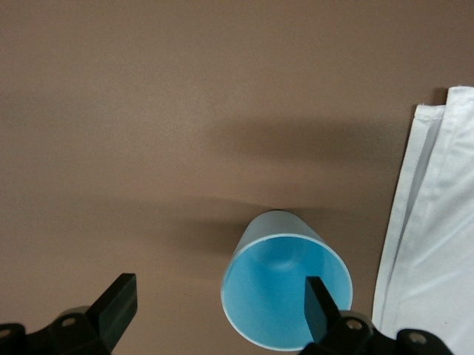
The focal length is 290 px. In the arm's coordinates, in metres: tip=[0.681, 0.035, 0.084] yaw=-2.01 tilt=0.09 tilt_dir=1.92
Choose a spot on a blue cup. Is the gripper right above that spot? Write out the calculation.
Blue cup: at (278, 251)
Spot straight below the gripper: (223, 280)
Error right in the image ≈ 0.039 m
Error up in the image ≈ -0.013 m (measured parallel to the ground, though from here the point appears above the landing spot)
Image right, in the arm's axes = (cos(yaw), sin(yaw)) = (cos(-2.01), sin(-2.01)) = (-0.425, -0.905)
Image up, in the arm's axes = (-sin(yaw), cos(yaw)) = (0.905, -0.425)
Move = error right * image right + error up * image up = 0.039 * (-0.425, -0.905) + (-0.013) * (0.905, -0.425) = (-0.028, -0.030) m
Target = tip + move = (0.681, 0.035) + (-0.028, -0.030) = (0.653, 0.005) m
Distance to move = sqrt((-0.028)^2 + (-0.030)^2) = 0.041 m
Lined up (within 0.02 m)? 0.041 >= 0.02, so no
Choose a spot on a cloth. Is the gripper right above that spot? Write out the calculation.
Cloth: at (425, 280)
Spot straight below the gripper: (223, 280)
Error right in the image ≈ 0.165 m
Error up in the image ≈ -0.038 m
Image right, in the arm's axes = (cos(yaw), sin(yaw)) = (cos(-2.01), sin(-2.01)) = (-0.425, -0.905)
Image up, in the arm's axes = (-sin(yaw), cos(yaw)) = (0.905, -0.425)
Move = error right * image right + error up * image up = 0.165 * (-0.425, -0.905) + (-0.038) * (0.905, -0.425) = (-0.105, -0.133) m
Target = tip + move = (0.681, 0.035) + (-0.105, -0.133) = (0.576, -0.098) m
Distance to move = sqrt((-0.105)^2 + (-0.133)^2) = 0.169 m
Lined up (within 0.02 m)? 0.169 >= 0.02, so no
